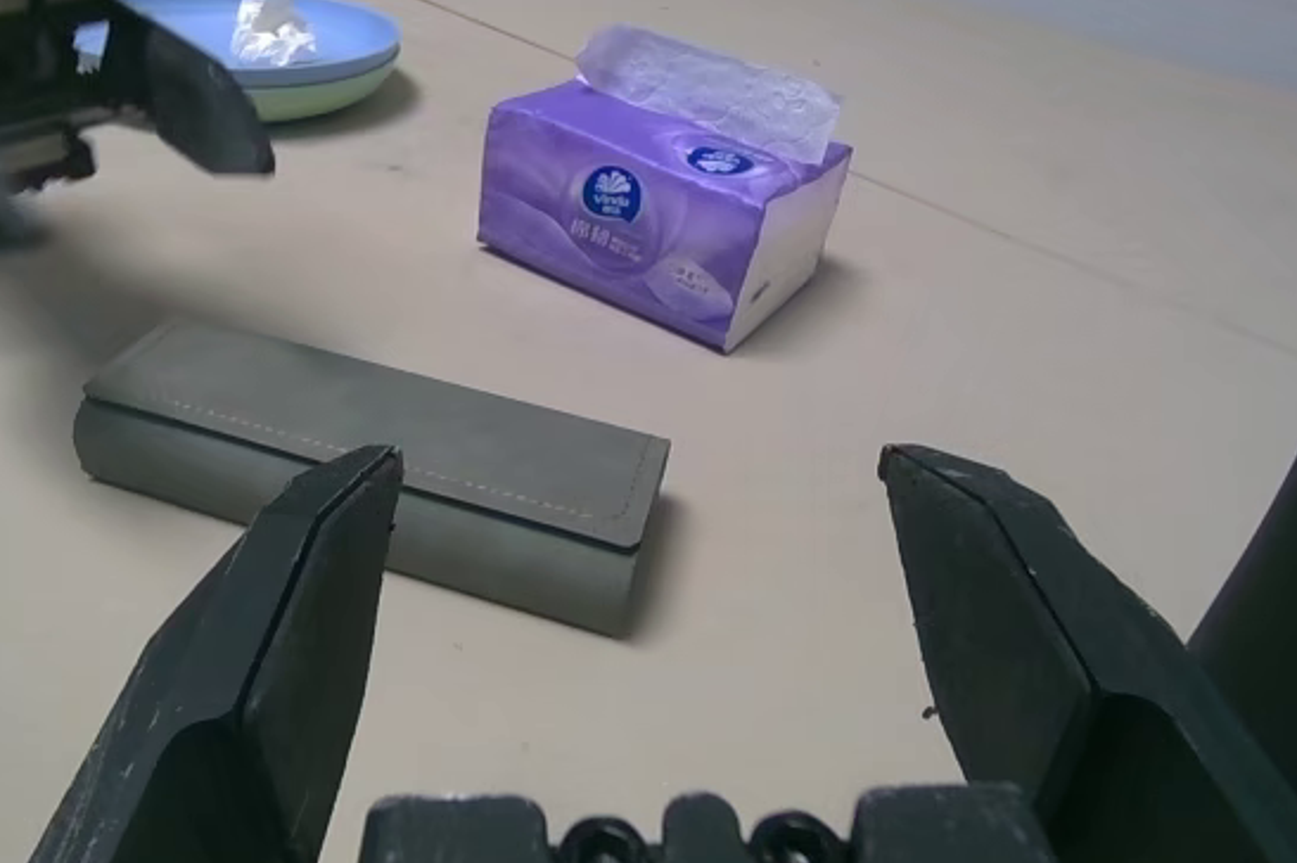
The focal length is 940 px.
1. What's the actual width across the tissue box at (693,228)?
~7.5 cm
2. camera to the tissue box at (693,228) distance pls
~33.5 cm
